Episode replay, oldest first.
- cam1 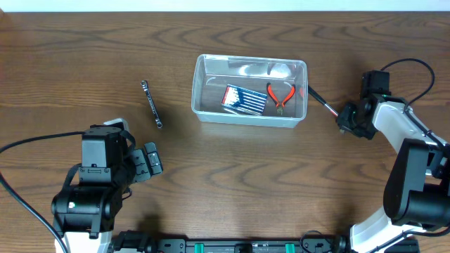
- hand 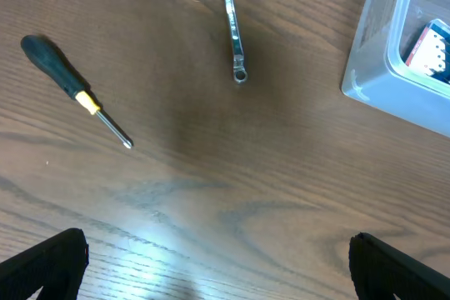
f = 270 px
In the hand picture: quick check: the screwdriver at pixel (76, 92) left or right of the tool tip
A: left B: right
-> A
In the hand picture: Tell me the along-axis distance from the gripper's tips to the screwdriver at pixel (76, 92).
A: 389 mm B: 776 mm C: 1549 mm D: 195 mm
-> D
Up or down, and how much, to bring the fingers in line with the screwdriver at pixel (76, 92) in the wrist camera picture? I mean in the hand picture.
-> Up by 6 mm
